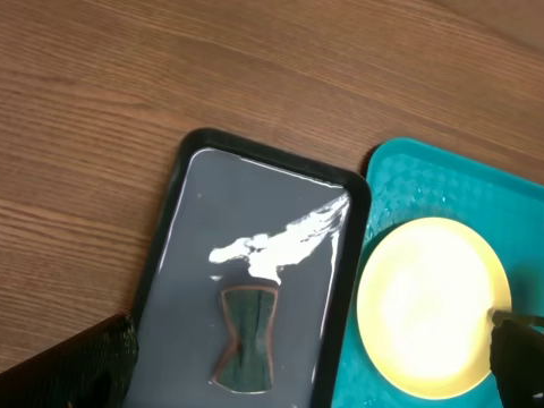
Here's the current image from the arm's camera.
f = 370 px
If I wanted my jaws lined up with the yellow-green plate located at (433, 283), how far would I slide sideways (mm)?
Right: 131 mm
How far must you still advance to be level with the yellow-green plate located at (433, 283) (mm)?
Approximately 259 mm
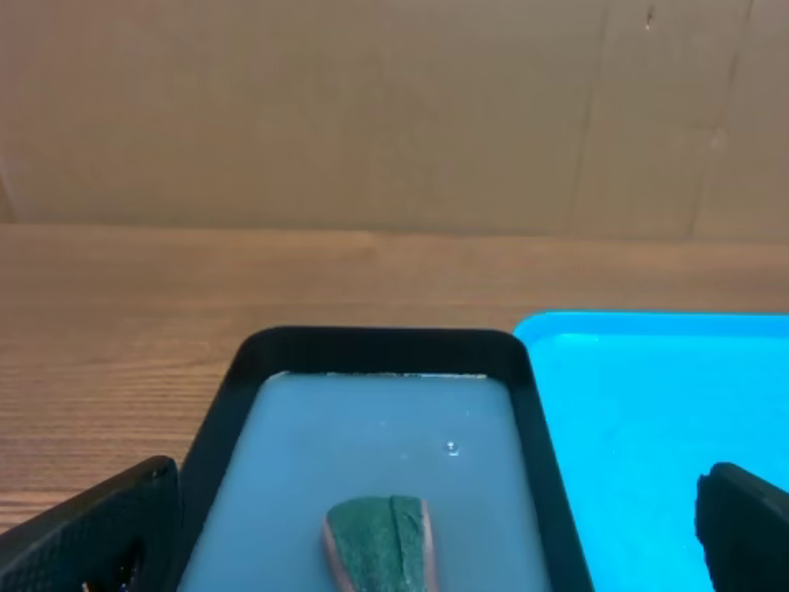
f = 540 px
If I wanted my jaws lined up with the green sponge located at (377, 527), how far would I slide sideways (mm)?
Left: 30 mm
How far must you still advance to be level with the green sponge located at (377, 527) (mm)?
Approximately 103 mm
